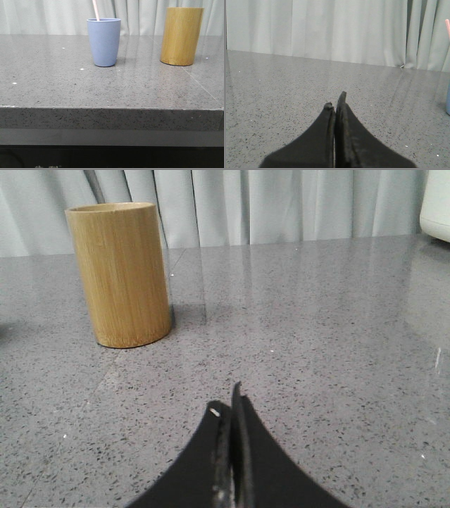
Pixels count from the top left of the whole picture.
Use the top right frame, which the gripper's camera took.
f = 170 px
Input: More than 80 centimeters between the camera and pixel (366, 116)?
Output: no
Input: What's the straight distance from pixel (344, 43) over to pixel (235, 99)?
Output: Approximately 52 centimeters.
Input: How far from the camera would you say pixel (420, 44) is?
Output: Roughly 78 centimeters from the viewpoint.
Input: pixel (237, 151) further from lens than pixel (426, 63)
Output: no
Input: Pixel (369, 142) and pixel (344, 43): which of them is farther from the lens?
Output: Pixel (344, 43) lies farther out.
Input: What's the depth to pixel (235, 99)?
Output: Approximately 35 centimeters.
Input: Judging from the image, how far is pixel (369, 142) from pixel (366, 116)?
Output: Roughly 28 centimeters in a straight line.
